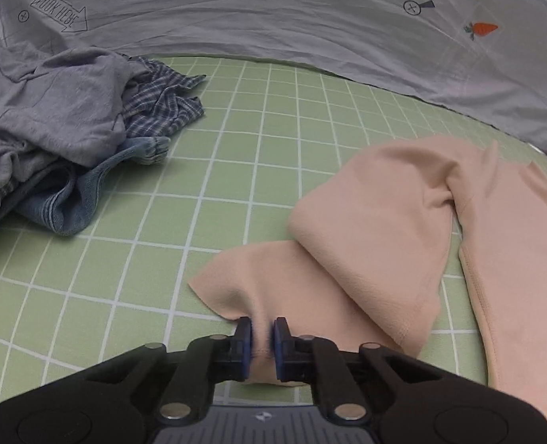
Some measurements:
straight-line distance the green grid mat at (x=263, y=156) to the grey sheet at (x=263, y=18): 30 cm.
depth to the grey sheet at (x=263, y=18): 39 cm.
the green grid mat at (x=263, y=156) range from camera: 26 cm.
pixel (x=457, y=360) camera distance: 16 cm.
distance between pixel (x=96, y=354) and pixel (x=169, y=400): 12 cm.
further back: pixel (x=378, y=51) or pixel (x=353, y=258): Pixel (x=378, y=51).
viewer distance to pixel (x=96, y=354): 14 cm.
